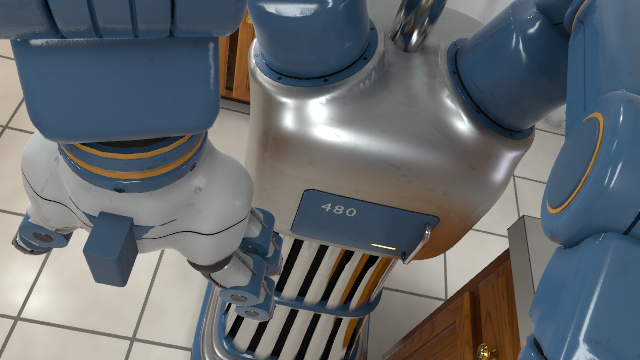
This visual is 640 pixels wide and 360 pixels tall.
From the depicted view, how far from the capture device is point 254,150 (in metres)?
0.636

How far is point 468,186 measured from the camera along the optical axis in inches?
23.79

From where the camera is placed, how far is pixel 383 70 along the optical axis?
23.79 inches

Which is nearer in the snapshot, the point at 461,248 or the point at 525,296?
the point at 525,296

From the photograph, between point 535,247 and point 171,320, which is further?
point 171,320

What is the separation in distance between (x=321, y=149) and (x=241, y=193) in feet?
1.159

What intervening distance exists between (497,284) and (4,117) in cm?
167.0

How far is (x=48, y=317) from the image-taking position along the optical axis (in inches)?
54.27

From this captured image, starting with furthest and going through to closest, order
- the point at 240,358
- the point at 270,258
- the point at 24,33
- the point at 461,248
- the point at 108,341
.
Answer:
the point at 461,248 → the point at 108,341 → the point at 240,358 → the point at 270,258 → the point at 24,33

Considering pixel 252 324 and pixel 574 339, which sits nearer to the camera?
pixel 574 339

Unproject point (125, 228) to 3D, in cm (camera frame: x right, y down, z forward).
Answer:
(-8.1, 2.0, 20.8)

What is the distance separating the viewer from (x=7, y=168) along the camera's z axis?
1.597 meters

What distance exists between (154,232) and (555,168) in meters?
0.248

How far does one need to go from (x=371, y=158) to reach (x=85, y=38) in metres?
0.455

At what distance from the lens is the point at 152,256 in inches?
60.54

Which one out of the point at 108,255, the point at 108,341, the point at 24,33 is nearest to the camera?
the point at 24,33

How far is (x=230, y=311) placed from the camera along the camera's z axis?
116.4 cm

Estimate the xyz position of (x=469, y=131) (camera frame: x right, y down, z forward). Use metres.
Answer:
(0.178, -0.058, 0.593)

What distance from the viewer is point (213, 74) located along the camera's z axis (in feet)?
0.554

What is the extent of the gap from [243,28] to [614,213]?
1431mm

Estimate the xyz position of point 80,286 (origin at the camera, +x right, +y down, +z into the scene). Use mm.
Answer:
(-695, 309, 1443)

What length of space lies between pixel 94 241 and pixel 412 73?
1.641 ft

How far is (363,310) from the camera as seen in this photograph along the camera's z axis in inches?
40.68
